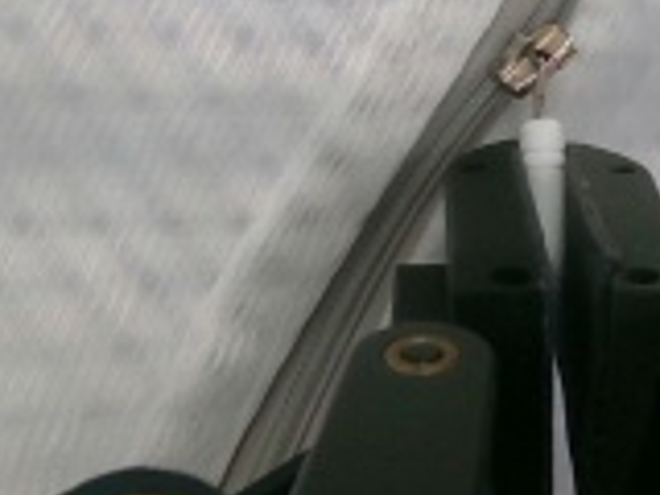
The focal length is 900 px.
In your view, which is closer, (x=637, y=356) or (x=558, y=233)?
(x=637, y=356)

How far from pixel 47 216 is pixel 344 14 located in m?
0.048

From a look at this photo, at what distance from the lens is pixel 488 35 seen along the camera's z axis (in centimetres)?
12.5

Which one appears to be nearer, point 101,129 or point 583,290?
point 583,290

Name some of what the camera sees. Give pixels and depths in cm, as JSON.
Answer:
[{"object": "metal slider", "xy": [534, 59], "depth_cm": 12.3}]

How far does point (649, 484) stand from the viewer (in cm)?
7.9

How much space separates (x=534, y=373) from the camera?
0.270 ft

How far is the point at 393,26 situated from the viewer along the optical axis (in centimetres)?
12.6

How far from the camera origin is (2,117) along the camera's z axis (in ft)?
0.411

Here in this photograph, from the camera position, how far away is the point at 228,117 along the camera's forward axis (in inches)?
4.93

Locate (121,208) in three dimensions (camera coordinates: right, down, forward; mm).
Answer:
(-26, -5, 123)

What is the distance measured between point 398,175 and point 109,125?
0.038 m

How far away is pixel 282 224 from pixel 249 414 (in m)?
0.026

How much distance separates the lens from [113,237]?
0.401 ft

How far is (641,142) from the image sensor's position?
13.2cm

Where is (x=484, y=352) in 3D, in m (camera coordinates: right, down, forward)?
(0.013, 0.009, 0.075)

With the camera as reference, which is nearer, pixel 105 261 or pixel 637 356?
pixel 637 356

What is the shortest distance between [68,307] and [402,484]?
0.234 ft
